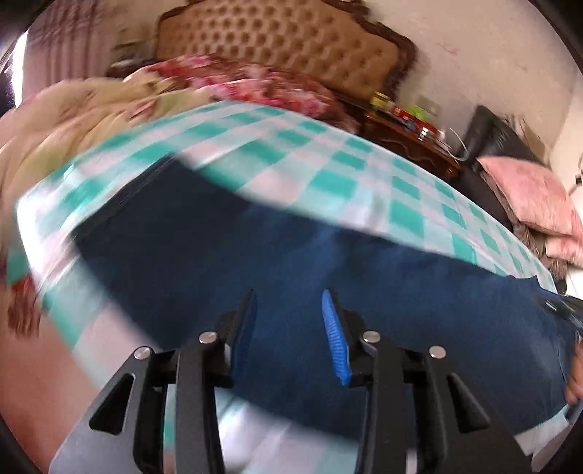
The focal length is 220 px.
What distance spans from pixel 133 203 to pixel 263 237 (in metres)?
0.117

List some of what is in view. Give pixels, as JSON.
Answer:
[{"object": "tufted headboard", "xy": [292, 40]}]

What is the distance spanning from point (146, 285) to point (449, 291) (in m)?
0.271

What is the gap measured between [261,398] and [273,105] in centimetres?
75.4

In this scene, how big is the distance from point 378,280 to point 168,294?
167 millimetres

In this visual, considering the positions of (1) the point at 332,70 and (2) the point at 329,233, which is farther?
(1) the point at 332,70

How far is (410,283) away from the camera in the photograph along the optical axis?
18.5 cm

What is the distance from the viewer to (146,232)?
147 millimetres

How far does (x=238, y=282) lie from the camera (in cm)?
15.6

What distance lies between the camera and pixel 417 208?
1.026ft

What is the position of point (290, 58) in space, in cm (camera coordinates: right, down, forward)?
(0.0, -115.7, 109.6)

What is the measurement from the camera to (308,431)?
9.6 centimetres

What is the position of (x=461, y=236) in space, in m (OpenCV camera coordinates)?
(0.286, -0.005, 0.297)

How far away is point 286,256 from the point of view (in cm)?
18.2

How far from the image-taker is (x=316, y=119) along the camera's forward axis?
0.884 m

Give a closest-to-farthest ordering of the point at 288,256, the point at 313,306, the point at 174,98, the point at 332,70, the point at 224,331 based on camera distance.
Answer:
the point at 224,331, the point at 313,306, the point at 288,256, the point at 174,98, the point at 332,70

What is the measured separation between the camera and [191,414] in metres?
0.036

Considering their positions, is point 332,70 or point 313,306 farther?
point 332,70
